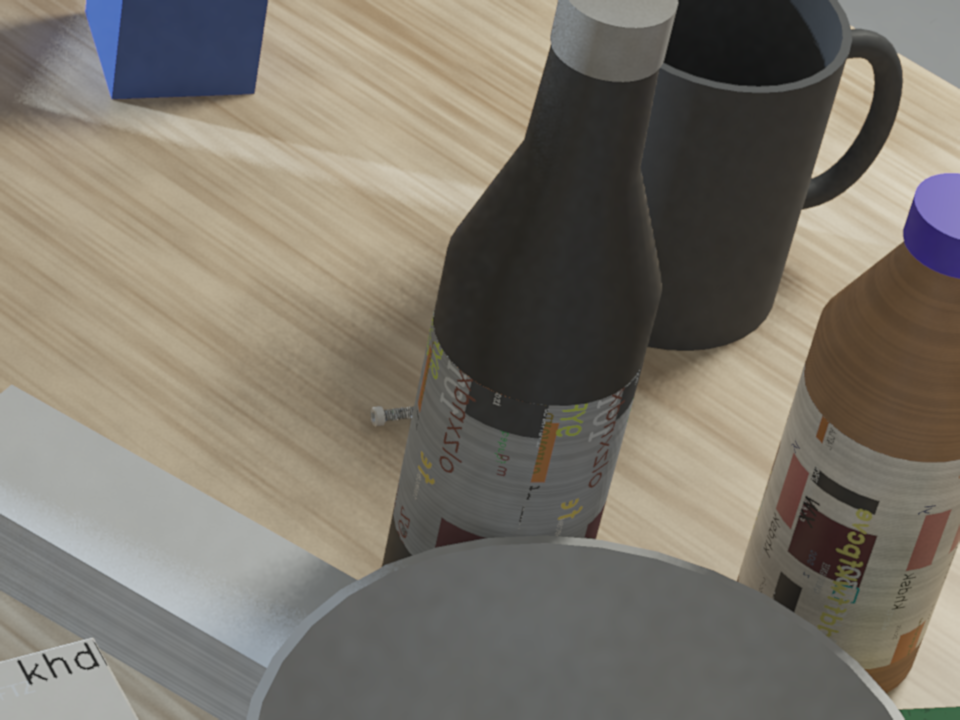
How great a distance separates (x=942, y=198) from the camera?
85.8 cm

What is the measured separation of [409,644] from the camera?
0.878 m

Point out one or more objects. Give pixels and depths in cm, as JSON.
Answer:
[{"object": "bottle", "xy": [543, 304], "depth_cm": 83.2}]

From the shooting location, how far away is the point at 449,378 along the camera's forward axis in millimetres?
861

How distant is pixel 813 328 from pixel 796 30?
0.103m

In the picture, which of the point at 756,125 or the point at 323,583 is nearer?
the point at 323,583

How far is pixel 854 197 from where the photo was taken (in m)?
1.136

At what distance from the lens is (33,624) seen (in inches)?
36.08

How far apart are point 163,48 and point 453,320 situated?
28.4 cm

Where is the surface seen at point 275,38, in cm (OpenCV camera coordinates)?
(-7.5, -11.8, 115.0)

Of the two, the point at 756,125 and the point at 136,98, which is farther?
the point at 136,98

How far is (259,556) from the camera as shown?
90.9 cm

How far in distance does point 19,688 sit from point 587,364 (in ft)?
0.813

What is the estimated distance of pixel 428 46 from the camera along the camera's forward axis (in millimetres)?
1162

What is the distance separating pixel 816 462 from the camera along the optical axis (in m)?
0.896

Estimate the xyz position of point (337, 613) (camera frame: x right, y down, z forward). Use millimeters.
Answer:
(-39, 69, 853)

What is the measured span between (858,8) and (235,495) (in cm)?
150.3

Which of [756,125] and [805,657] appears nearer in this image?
[805,657]
